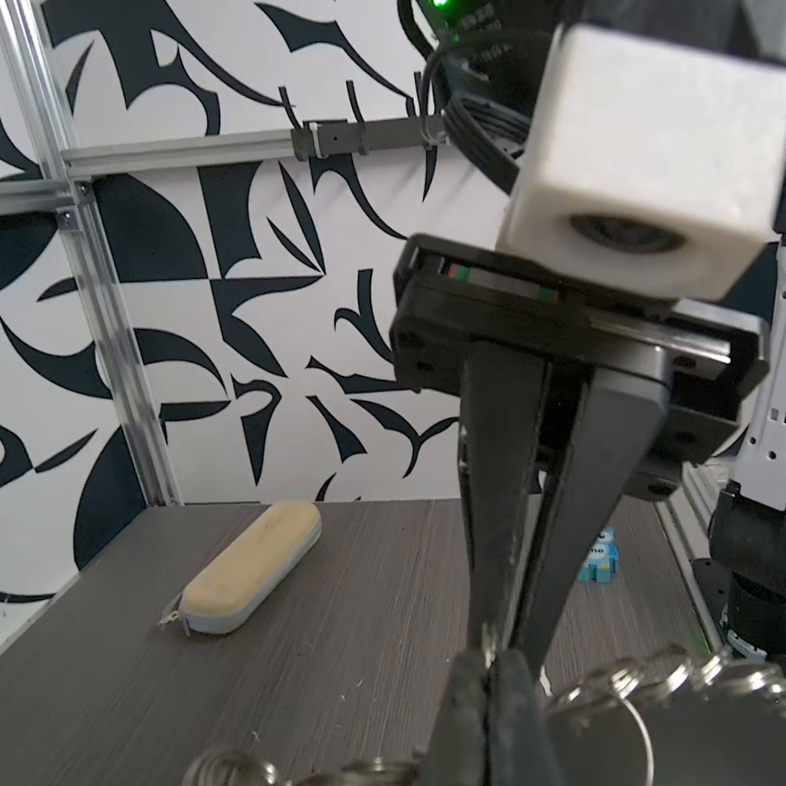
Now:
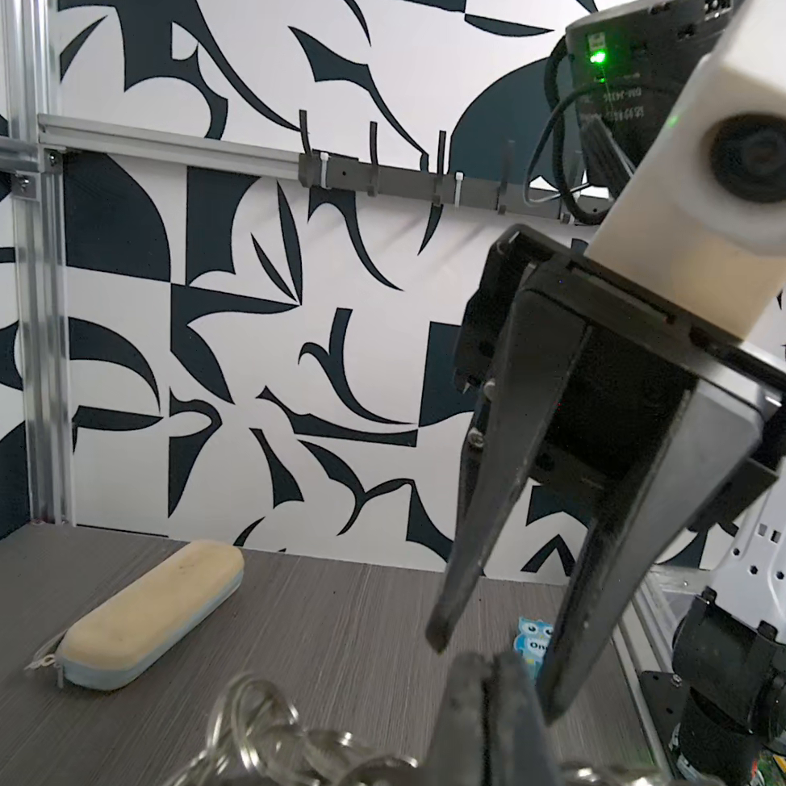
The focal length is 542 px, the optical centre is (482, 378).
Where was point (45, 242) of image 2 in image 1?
[97, 266]
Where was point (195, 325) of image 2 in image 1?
[238, 313]
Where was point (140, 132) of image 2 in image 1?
[149, 146]
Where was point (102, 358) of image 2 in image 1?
[169, 358]
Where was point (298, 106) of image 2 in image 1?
[278, 82]
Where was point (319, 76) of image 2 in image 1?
[293, 45]
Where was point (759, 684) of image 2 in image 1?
out of view
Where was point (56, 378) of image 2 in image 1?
[136, 383]
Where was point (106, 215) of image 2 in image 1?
[140, 230]
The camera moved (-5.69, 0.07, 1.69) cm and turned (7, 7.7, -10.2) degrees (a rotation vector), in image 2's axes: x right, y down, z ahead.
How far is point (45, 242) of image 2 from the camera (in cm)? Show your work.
In image 1: (97, 266)
Lens distortion: small, but non-square pixels can throw off triangulation
Depth by eye ≈ 63.9 cm
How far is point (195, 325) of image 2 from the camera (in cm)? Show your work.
In image 1: (238, 313)
Lens distortion: small
Corrected for the turn = (238, 313) rotated by (-7, -7.7, 10.2) degrees = (159, 326)
Disparity in x = 159 − 195 = -36 px
Pixels from centre = 159 − 482 = -323 px
Depth = (focal length × move right − pixels from centre × move ahead) / disparity = (542 × (-5.69) − (-323) × 1.69) / (-36) = (-3083.98 − (-545.87)) / (-36) = -2538.11 / (-36) = 70.5 cm
